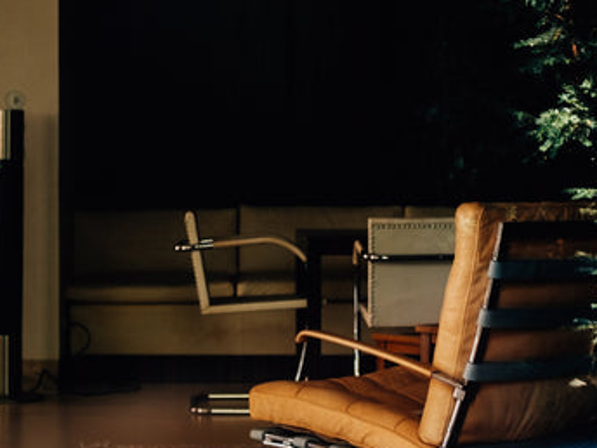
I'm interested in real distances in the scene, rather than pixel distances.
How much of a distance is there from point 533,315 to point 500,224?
26 centimetres

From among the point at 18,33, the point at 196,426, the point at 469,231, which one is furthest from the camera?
the point at 18,33

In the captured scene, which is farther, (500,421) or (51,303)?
(51,303)

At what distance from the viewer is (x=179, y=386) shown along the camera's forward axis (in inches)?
249

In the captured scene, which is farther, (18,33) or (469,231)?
(18,33)

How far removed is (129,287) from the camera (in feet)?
21.1

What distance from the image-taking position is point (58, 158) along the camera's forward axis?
6337 millimetres

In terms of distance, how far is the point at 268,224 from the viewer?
23.1ft

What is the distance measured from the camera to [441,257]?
473 cm

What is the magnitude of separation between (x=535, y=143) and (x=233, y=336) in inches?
80.7

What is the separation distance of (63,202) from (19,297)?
29.5 inches

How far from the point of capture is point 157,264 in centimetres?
707

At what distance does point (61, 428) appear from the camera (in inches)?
206

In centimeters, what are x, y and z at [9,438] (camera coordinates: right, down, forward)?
(-117, 87, 504)

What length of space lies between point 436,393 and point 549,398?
0.34 meters

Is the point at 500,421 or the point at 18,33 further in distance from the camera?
the point at 18,33

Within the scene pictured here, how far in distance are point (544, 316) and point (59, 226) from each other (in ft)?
12.2

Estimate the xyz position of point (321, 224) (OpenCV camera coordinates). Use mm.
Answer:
(133, 4, 6976)

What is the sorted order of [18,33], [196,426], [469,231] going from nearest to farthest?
[469,231] → [196,426] → [18,33]

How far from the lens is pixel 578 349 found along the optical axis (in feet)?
10.8

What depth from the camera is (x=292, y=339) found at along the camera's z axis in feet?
21.6

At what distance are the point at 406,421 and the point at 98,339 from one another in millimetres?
3549

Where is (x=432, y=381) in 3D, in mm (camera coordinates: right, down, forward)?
(343, 400, 3157)
